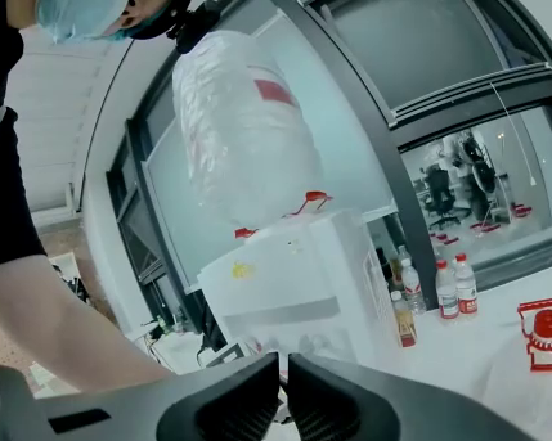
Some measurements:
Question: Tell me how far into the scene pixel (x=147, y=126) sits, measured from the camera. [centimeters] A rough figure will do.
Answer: Looks like 190 cm.

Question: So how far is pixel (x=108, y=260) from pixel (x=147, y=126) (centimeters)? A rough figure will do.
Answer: Close to 175 cm.

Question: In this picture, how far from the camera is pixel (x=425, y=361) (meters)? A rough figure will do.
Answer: Approximately 0.38 m.

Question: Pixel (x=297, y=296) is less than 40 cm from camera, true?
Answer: yes

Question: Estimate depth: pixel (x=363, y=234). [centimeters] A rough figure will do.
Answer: It's 40 cm away.

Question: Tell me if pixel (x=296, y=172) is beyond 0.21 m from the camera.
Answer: yes

